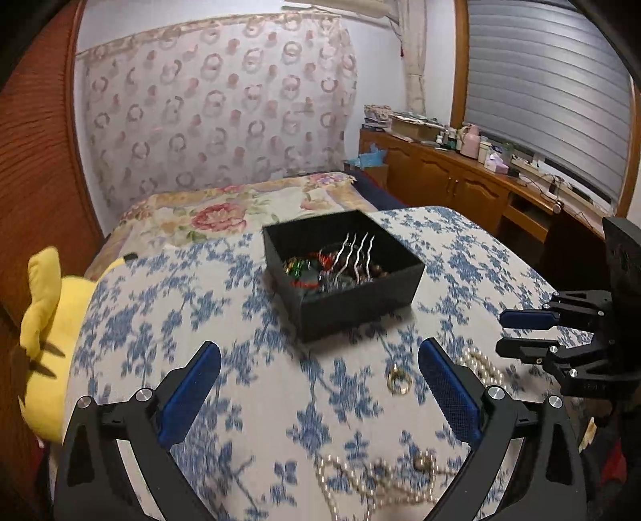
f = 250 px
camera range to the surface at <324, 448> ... 14.5 centimetres
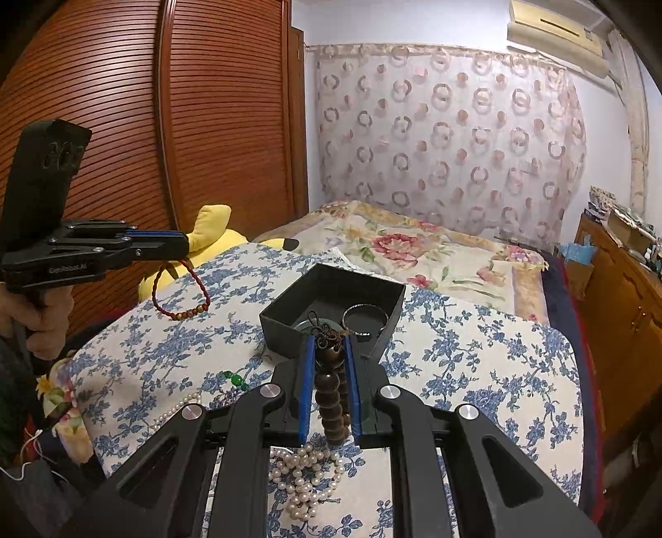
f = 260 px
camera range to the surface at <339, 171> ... 220.3 centimetres
